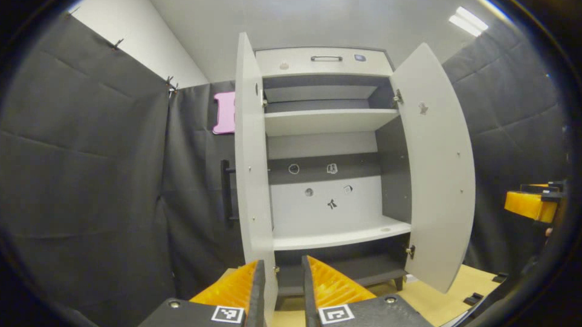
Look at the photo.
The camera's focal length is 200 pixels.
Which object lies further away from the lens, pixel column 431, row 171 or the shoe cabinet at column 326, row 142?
The shoe cabinet at column 326, row 142.
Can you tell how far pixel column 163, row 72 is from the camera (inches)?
Roughly 56.3 inches.
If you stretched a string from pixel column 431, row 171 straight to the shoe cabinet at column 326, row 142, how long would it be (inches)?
Roughly 19.7 inches.
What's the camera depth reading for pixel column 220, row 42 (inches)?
Roughly 74.8 inches.
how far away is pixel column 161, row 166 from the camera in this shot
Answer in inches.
Roughly 38.8 inches.
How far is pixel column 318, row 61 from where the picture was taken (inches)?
Roughly 23.8 inches.
